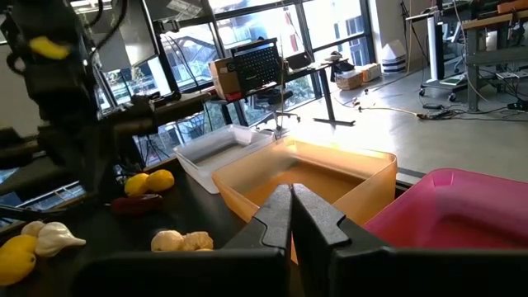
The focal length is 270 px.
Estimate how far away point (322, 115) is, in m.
3.92
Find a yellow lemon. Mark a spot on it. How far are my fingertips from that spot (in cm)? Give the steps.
Where the fingertips would meet: pixel (294, 195), depth ~ 10.9 cm
Yellow lemon: pixel (17, 261), depth ~ 43.7 cm
Forward = object depth - fingertip depth = 43.7 - 10.9 = 32.8 cm
Right of the fingertips ~ -42.1 cm
Down from the fingertips ~ 16.3 cm
Distance = sqrt(forward**2 + right**2 + down**2) = sqrt(32.8**2 + (-42.1)**2 + 16.3**2) = 55.8 cm
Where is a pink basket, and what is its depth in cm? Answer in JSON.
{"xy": [460, 210], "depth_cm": 29.1}
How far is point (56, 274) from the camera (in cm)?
43.1
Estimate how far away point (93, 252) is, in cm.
46.2
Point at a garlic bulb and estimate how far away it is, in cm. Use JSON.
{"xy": [55, 238], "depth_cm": 47.2}
